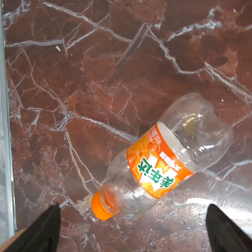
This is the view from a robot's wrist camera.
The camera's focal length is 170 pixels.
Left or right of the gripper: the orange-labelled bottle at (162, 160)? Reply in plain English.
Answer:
Pretty sure it's right.
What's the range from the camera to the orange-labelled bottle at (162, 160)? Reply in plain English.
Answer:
Its depth is about 5.8 in.
